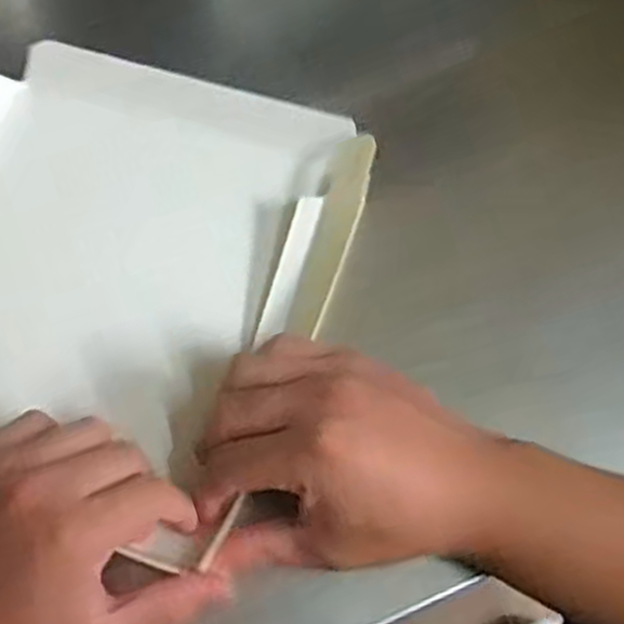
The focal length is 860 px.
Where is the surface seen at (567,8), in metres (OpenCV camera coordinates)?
(0.214, -0.260, 0.743)

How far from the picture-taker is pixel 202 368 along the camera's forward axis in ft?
1.502

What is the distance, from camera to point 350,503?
14.91 inches

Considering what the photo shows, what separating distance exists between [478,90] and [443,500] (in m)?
0.541

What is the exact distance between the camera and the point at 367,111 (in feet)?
2.843

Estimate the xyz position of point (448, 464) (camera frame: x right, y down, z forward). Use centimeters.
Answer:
(5.7, 6.5, 39.0)

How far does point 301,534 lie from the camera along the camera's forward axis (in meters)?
0.408

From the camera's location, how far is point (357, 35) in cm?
83.1

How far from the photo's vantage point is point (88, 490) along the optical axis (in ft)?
1.204

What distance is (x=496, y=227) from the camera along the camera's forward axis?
87.5 centimetres

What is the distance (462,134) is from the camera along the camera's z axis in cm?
85.5

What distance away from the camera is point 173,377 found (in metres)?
0.456

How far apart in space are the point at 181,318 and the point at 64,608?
0.543 ft

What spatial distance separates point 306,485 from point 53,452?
0.119 metres

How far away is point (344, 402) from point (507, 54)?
0.523 metres

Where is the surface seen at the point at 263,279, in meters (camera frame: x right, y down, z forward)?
(-0.028, -0.019, 0.480)
